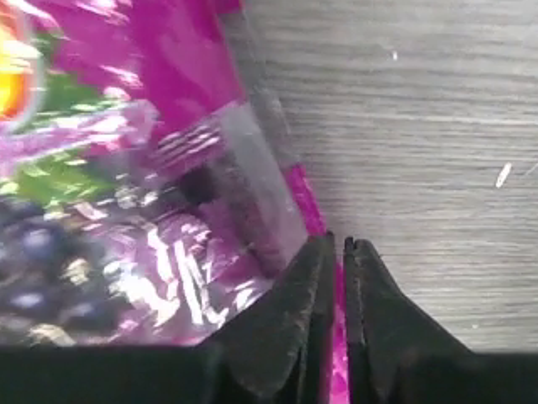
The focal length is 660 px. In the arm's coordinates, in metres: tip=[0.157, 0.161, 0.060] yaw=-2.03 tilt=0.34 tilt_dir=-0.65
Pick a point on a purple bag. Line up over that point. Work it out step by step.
Purple bag: pixel (46, 167)
Going straight down, the gripper lands at: (327, 145)
Gap right in the image ≈ -0.055 m
Gap up in the image ≈ 0.030 m, ignoring height (the point only appears below the landing spot because of the viewpoint)
Image right, in the arm's axes = (cos(yaw), sin(yaw)) = (cos(-2.03), sin(-2.03)) = (-0.443, -0.896)
Image up, in the arm's axes = (-sin(yaw), cos(yaw)) = (0.896, -0.443)
Move = gap right × image right + gap up × image up = -0.055 × (-0.443, -0.896) + 0.030 × (0.896, -0.443) = (0.051, 0.036) m
New position = tip + move = (0.157, 0.161) + (0.051, 0.036) = (0.208, 0.197) m
Length of the move = √(0.051² + 0.036²) = 0.062 m
Lined up before the move (within 0.02 m)? 0.062 ≥ 0.02, so no
